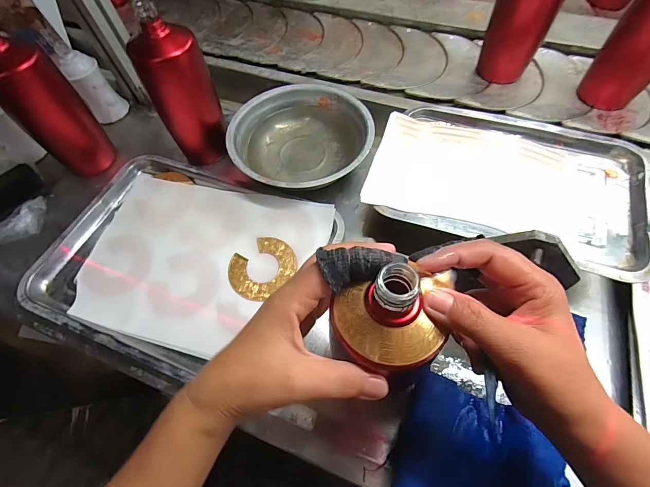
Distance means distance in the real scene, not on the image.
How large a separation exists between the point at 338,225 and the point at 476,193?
17.8 centimetres

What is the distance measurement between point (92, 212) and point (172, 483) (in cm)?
39.6

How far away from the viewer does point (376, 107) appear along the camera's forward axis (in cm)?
49.9

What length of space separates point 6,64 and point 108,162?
0.16 m

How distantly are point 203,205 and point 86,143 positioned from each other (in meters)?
0.20

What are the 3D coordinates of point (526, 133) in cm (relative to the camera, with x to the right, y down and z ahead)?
(27.0, -14.7, 45.7)

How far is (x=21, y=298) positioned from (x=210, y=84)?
34.9 cm

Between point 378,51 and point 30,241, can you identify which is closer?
point 30,241

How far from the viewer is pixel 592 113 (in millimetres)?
507

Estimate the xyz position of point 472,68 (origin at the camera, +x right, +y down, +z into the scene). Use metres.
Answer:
(0.249, -0.296, 0.574)

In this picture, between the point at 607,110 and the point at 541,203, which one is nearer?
the point at 541,203

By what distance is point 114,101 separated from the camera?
574 mm

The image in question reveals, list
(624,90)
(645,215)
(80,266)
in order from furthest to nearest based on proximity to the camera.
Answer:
(624,90), (80,266), (645,215)

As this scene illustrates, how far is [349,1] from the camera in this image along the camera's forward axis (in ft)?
2.20

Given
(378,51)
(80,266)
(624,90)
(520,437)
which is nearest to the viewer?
(520,437)

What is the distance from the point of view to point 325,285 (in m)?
0.21

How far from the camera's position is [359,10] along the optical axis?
2.167ft

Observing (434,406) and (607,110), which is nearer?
(434,406)

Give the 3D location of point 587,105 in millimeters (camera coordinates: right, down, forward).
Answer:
(399, -211, 517)

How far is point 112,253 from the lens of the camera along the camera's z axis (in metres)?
0.45

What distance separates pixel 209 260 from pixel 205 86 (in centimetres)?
22.9

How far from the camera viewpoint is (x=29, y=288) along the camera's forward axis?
0.41 meters

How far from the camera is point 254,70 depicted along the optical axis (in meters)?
0.58
